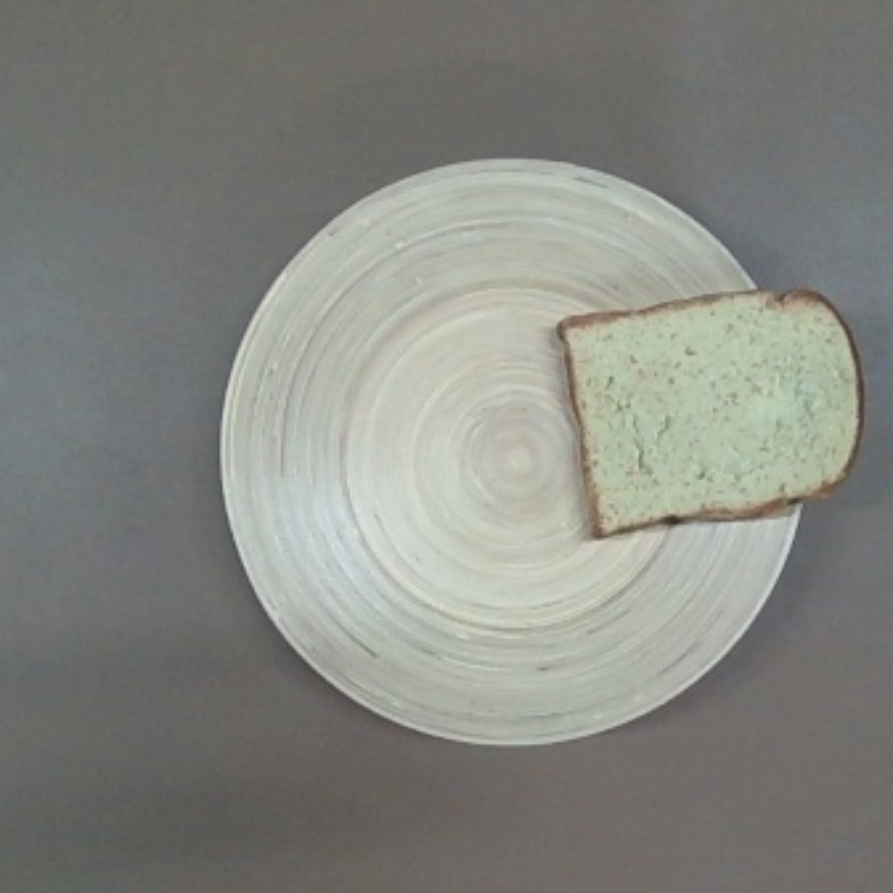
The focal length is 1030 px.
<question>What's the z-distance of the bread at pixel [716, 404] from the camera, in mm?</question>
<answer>The depth is 511 mm.</answer>
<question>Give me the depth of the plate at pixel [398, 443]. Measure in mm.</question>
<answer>I'd say 557 mm.</answer>
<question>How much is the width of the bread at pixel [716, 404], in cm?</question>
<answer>Around 14.0 cm, I'd say.</answer>
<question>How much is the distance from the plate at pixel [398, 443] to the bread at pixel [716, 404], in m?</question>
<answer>approx 0.170 m</answer>
